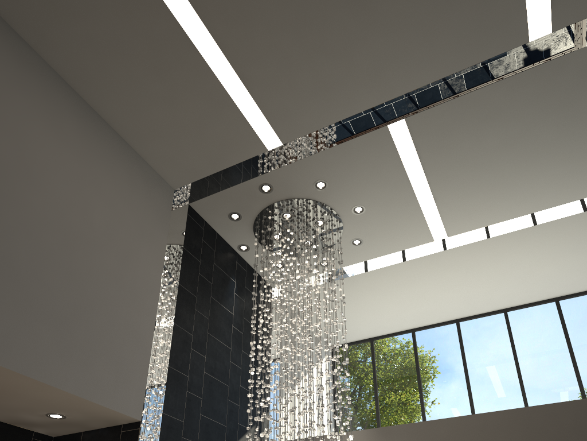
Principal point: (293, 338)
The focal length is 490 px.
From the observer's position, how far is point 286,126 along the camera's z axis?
561 cm

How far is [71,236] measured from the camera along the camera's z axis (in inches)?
187

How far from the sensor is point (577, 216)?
22.8ft

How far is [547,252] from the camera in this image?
7691 millimetres

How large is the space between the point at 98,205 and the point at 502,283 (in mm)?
6526

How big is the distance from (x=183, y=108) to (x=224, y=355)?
305cm

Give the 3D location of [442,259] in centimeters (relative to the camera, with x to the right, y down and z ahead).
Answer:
(238, -126, 786)

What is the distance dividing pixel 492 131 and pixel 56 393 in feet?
17.7

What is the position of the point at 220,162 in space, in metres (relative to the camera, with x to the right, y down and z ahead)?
(-0.90, -2.17, 6.08)

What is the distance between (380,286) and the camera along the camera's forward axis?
28.0 feet

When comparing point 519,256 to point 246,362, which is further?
point 519,256

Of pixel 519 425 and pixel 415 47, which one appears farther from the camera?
pixel 519 425

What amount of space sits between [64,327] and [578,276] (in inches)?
310

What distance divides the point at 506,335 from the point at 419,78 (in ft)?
17.7

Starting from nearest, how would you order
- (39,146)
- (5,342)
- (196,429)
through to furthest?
(5,342)
(39,146)
(196,429)

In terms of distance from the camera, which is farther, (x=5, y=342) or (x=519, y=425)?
(x=519, y=425)

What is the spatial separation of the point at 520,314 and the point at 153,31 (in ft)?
24.4

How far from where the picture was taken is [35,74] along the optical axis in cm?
476

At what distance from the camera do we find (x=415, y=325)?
32.2ft

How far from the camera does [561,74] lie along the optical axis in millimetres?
5043

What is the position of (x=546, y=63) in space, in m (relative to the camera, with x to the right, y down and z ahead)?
(2.53, -2.75, 4.94)

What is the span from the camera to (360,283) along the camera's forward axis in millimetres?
8463

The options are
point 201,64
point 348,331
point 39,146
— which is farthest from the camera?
point 348,331
